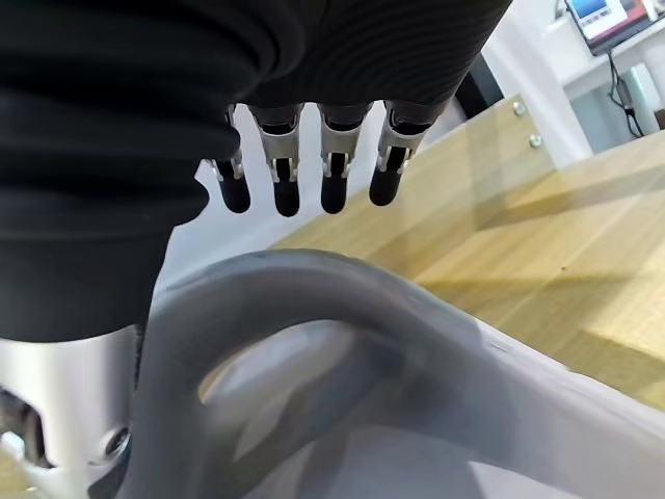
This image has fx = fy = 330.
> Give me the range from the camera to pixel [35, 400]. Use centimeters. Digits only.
6.1
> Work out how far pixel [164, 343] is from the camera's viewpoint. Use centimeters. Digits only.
13.1
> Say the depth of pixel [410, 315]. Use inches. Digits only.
5.3
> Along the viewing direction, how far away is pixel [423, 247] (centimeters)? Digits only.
44.0
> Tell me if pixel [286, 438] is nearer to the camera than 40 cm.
yes
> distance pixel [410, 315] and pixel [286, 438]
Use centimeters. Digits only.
9.1
